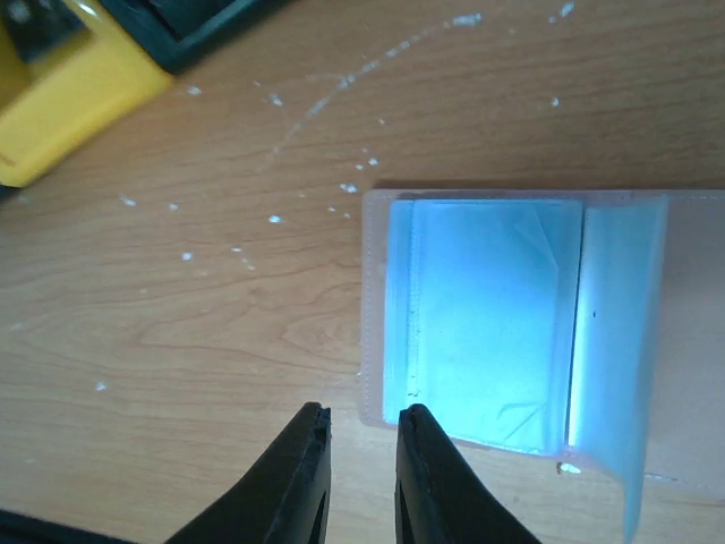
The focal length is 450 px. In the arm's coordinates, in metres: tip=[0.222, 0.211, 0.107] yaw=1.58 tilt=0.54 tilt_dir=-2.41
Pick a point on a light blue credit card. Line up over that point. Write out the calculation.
Light blue credit card: at (487, 324)
Spot straight below the gripper: (450, 335)
Offset right in the picture: about 0.014 m
Offset up in the picture: about 0.006 m
Picture right, in the arm's axes = (cos(yaw), sin(yaw)) = (cos(1.58), sin(1.58)) = (-0.009, 1.000)
Picture up, in the arm's axes = (-sin(yaw), cos(yaw)) = (-1.000, -0.009)
Move = offset right * picture right + offset up * picture up = 0.014 * (-0.009, 1.000) + 0.006 * (-1.000, -0.009) = (-0.006, 0.014) m
Goal = tip + move = (0.222, 0.211) + (-0.006, 0.014) = (0.216, 0.225) m
Distance to move = sqrt((-0.006)^2 + 0.014^2) = 0.015 m
Lined up already (within 0.02 m)? 0.015 < 0.02, so yes
